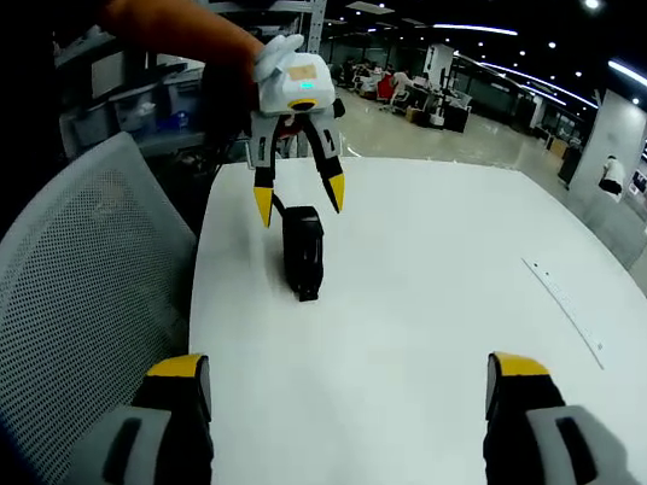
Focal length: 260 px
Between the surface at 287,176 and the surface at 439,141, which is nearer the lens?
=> Pretty sure it's the surface at 287,176.
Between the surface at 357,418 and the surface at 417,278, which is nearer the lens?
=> Pretty sure it's the surface at 357,418.
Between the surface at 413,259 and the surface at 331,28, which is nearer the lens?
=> Pretty sure it's the surface at 413,259.
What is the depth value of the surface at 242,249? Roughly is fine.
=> I'd say 370 mm.
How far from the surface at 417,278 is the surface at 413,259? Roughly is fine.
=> It's about 38 mm.
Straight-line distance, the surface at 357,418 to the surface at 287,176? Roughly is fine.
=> roughly 481 mm
